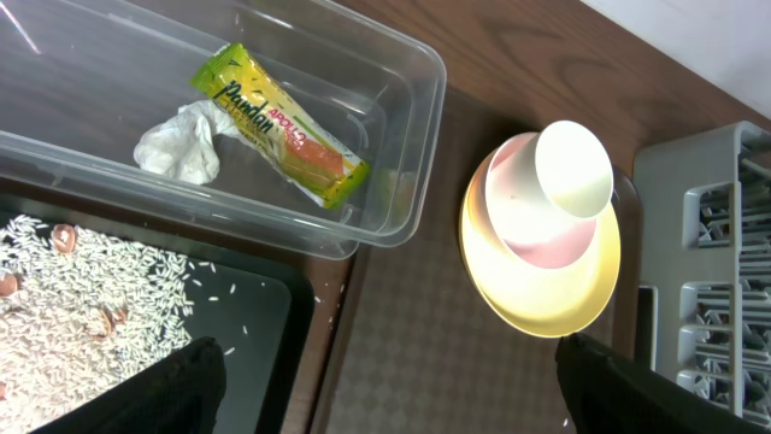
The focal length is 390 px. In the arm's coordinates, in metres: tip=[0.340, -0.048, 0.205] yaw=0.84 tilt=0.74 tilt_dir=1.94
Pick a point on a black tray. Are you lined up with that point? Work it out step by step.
Black tray: at (269, 306)
Spot straight below the gripper: (277, 313)
Error right in the image ≈ -0.006 m
Error up in the image ≈ 0.005 m
Image right, in the arm's axes = (cos(yaw), sin(yaw)) = (cos(0.84), sin(0.84)) = (0.667, 0.745)
Image up, in the arm's axes = (-sin(yaw), cos(yaw)) = (-0.745, 0.667)
Move = error right × image right + error up × image up = -0.006 × (0.667, 0.745) + 0.005 × (-0.745, 0.667) = (-0.008, -0.001) m
New position = tip + move = (0.340, -0.048) + (-0.008, -0.001) = (0.332, -0.049) m
Length of the move = √((-0.008)² + (-0.001)²) = 0.008 m
Lined up (within 0.02 m)? 0.008 < 0.02, so yes
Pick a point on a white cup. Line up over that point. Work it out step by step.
White cup: at (549, 175)
Spot straight below the gripper: (277, 313)
Error right in the image ≈ 0.182 m
Error up in the image ≈ 0.104 m
Image right, in the arm's axes = (cos(yaw), sin(yaw)) = (cos(0.84), sin(0.84)) = (0.667, 0.745)
Image up, in the arm's axes = (-sin(yaw), cos(yaw)) = (-0.745, 0.667)
Move = error right × image right + error up × image up = 0.182 × (0.667, 0.745) + 0.104 × (-0.745, 0.667) = (0.044, 0.205) m
New position = tip + move = (0.340, -0.048) + (0.044, 0.205) = (0.384, 0.157) m
Length of the move = √(0.044² + 0.205²) = 0.210 m
Lined up to begin with (within 0.02 m)? 0.210 ≥ 0.02, so no
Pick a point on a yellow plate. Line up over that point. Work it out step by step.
Yellow plate: at (549, 301)
Spot straight below the gripper: (277, 313)
Error right in the image ≈ 0.251 m
Error up in the image ≈ 0.009 m
Image right, in the arm's axes = (cos(yaw), sin(yaw)) = (cos(0.84), sin(0.84)) = (0.667, 0.745)
Image up, in the arm's axes = (-sin(yaw), cos(yaw)) = (-0.745, 0.667)
Move = error right × image right + error up × image up = 0.251 × (0.667, 0.745) + 0.009 × (-0.745, 0.667) = (0.161, 0.193) m
New position = tip + move = (0.340, -0.048) + (0.161, 0.193) = (0.501, 0.145) m
Length of the move = √(0.161² + 0.193²) = 0.251 m
Lined up to begin with (within 0.02 m)? 0.251 ≥ 0.02, so no
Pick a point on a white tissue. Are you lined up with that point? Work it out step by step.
White tissue: at (175, 154)
Spot straight below the gripper: (277, 313)
Error right in the image ≈ -0.074 m
Error up in the image ≈ 0.100 m
Image right, in the arm's axes = (cos(yaw), sin(yaw)) = (cos(0.84), sin(0.84)) = (0.667, 0.745)
Image up, in the arm's axes = (-sin(yaw), cos(yaw)) = (-0.745, 0.667)
Move = error right × image right + error up × image up = -0.074 × (0.667, 0.745) + 0.100 × (-0.745, 0.667) = (-0.124, 0.012) m
New position = tip + move = (0.340, -0.048) + (-0.124, 0.012) = (0.216, -0.036) m
Length of the move = √((-0.124)² + 0.012²) = 0.125 m
Lined up (within 0.02 m)? 0.125 ≥ 0.02, so no
